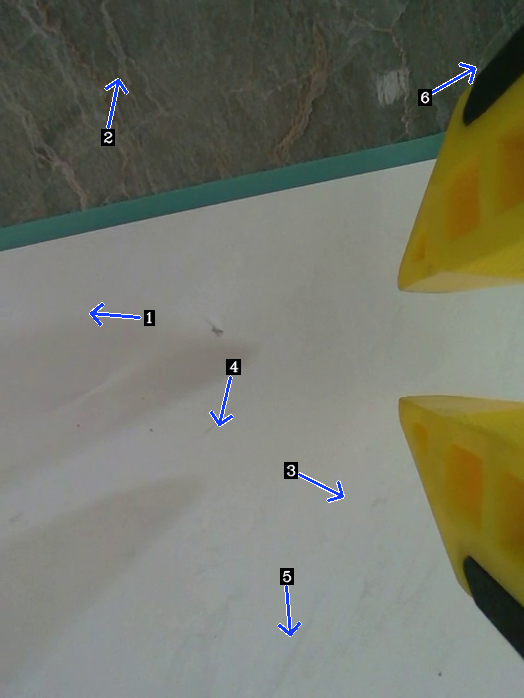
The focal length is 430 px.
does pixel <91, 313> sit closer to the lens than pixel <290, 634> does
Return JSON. {"answer": true}
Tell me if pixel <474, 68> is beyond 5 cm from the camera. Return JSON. {"answer": true}
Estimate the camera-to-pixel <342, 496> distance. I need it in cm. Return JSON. {"answer_cm": 11.5}
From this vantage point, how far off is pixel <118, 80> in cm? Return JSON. {"answer_cm": 8.6}
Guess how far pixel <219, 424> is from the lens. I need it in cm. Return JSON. {"answer_cm": 10.4}
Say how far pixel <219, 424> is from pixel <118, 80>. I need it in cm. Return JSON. {"answer_cm": 7.8}
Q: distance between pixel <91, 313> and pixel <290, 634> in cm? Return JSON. {"answer_cm": 10.3}
